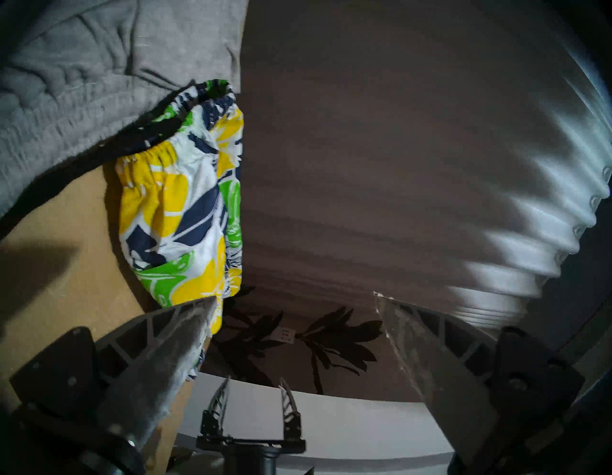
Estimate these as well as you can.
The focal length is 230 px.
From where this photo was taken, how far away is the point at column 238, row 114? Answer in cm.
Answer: 23.3 centimeters
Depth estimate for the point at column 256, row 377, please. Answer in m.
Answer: 1.110 meters
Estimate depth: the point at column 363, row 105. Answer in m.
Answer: 0.797 meters
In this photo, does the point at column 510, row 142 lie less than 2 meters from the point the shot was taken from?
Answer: yes
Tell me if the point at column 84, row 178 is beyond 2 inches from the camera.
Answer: yes
